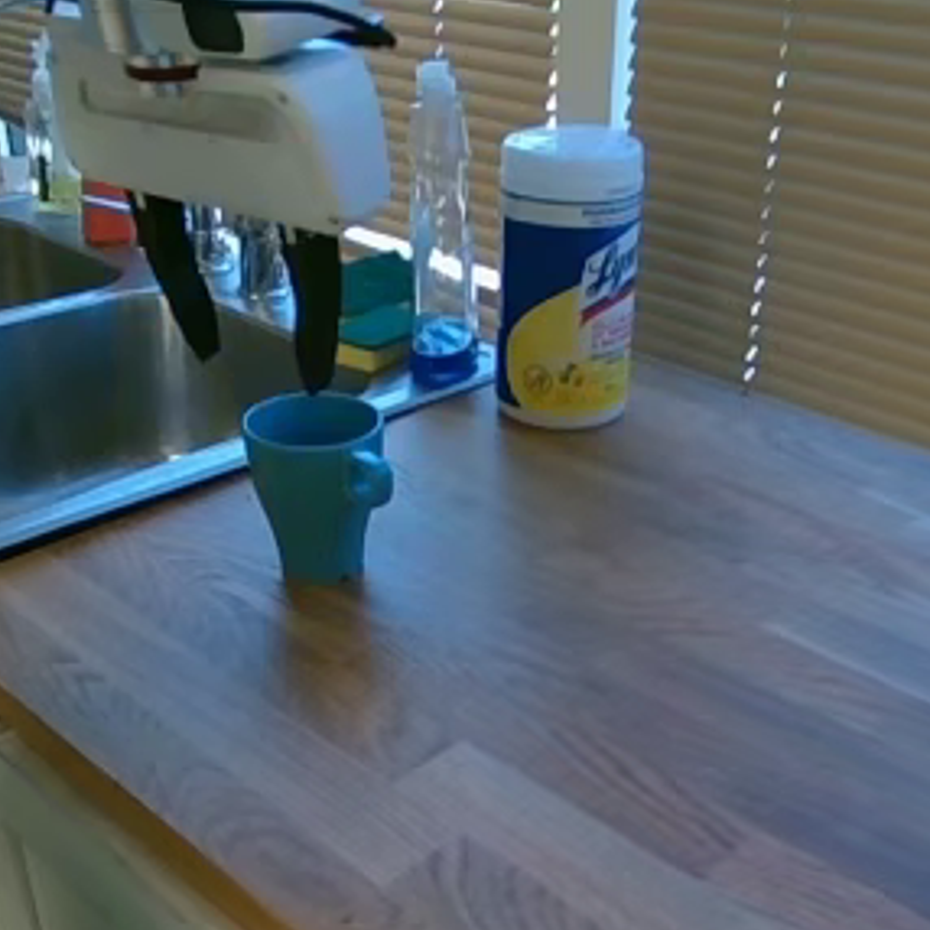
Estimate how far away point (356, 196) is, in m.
0.57
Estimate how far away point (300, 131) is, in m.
0.55
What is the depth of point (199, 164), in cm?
61.1
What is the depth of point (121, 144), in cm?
64.0
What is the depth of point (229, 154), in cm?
59.4
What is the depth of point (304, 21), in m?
0.53
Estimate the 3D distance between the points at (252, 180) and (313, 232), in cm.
3.6
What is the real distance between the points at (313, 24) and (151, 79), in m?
0.09
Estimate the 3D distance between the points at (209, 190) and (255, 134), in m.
0.05
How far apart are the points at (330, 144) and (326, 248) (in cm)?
7.5
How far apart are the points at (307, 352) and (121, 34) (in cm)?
16.6
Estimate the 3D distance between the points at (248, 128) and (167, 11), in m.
0.06
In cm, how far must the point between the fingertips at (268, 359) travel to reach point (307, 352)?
5.1
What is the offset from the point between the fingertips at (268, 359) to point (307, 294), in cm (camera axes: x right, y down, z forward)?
3.0, -1.8, -6.9
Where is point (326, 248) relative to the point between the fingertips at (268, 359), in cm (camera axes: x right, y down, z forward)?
4.0, -3.8, -7.6
